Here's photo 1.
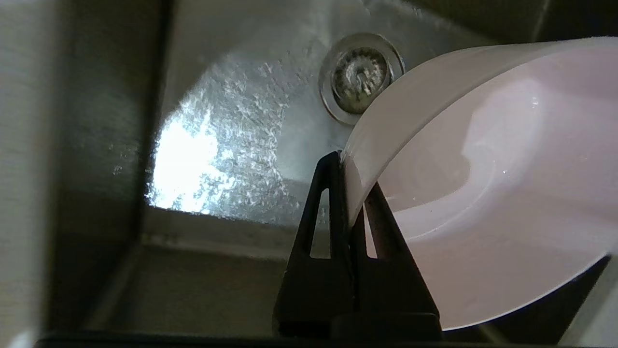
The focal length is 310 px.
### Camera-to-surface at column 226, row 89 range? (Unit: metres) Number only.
0.385

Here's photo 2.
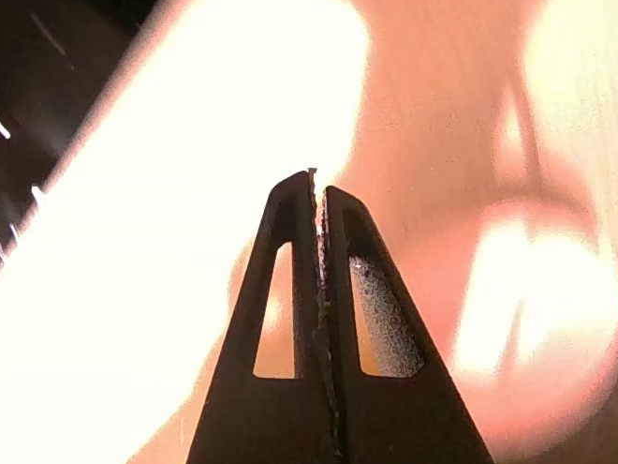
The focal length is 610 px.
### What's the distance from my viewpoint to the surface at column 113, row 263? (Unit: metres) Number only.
0.325

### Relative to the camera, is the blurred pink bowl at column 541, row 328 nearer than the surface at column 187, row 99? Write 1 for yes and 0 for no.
0

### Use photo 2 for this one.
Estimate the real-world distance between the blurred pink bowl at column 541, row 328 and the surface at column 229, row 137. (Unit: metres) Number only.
0.224

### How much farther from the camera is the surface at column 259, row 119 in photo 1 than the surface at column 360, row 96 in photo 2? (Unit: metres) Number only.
0.085

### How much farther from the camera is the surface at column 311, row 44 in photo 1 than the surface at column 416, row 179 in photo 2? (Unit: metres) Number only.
0.053

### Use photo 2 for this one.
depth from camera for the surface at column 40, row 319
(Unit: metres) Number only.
0.330

